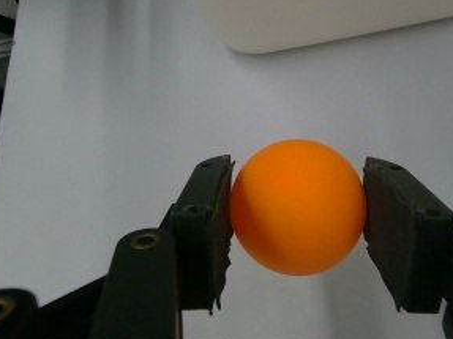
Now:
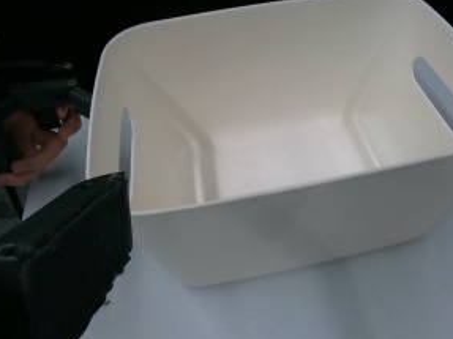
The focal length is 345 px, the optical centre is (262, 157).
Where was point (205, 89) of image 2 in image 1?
out of view
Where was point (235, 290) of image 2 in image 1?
[309, 67]
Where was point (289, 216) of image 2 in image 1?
out of view
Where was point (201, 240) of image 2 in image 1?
out of view
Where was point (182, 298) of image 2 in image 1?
[233, 77]
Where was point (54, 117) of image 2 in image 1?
out of view
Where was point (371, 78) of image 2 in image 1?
out of view
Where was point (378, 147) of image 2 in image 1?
out of view
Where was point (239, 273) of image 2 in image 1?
[319, 23]
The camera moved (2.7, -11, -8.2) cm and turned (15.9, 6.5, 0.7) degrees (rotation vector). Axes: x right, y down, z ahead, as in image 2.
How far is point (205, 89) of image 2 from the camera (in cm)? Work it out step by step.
In image 1: out of view, so can't triangulate
Depth ≈ 33.9 cm
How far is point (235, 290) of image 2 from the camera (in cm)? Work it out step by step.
In image 1: (309, 67)
Lens distortion: small
Corrected for the turn = (309, 67) rotated by (-15.9, -6.5, -0.7) degrees = (268, 165)
Parallax in y = 165 - 290 = -125 px
Pixels from centre = 165 - 157 = 8 px
Depth = (focal length × move down - pixels from centre × move ahead) / parallax = (345 × (-11) - 8 × (-8.2)) / (-125) = (-3795 - (-65.6)) / (-125) = -3729.4 / (-125) = 29.8 cm
